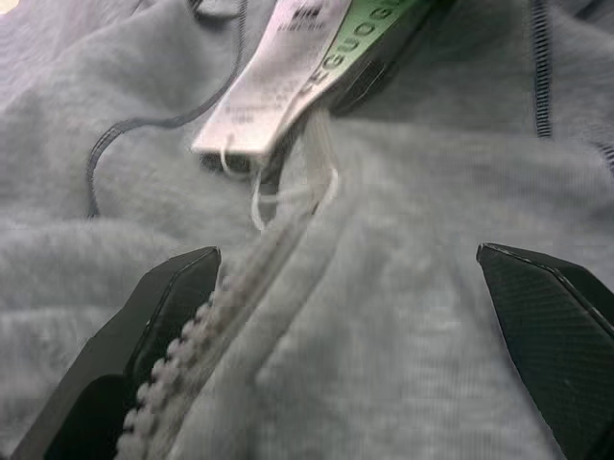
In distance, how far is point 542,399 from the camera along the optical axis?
0.243 ft

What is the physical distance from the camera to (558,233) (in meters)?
0.110

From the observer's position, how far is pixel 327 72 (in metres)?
0.128

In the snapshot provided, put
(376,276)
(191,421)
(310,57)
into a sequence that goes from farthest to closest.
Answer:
(310,57) → (376,276) → (191,421)

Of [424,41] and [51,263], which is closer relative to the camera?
[51,263]

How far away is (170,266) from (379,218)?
53 millimetres

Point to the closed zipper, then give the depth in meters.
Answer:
(212, 326), 0.072 meters

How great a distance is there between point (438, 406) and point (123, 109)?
0.130 metres

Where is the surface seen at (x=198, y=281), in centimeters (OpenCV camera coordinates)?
(-2.2, 1.0, 7.7)

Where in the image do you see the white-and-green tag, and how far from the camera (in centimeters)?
[296, 77], 13.1 centimeters

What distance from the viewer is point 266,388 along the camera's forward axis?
7.2cm

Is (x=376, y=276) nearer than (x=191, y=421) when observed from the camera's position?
No

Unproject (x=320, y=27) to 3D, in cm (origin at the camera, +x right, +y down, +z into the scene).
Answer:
(0.5, -7.6, 14.0)

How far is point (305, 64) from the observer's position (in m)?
0.133

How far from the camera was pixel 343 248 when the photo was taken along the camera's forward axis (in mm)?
90

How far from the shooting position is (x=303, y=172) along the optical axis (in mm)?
107

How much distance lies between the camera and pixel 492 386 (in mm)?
85

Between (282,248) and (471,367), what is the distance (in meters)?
0.052
